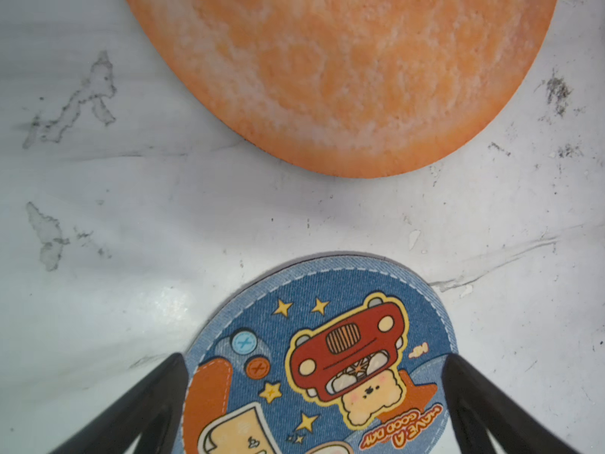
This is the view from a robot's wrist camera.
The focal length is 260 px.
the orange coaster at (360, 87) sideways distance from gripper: 19 millimeters right.
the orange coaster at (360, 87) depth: 119 millimeters.
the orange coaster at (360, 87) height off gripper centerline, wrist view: 88 millimeters up.
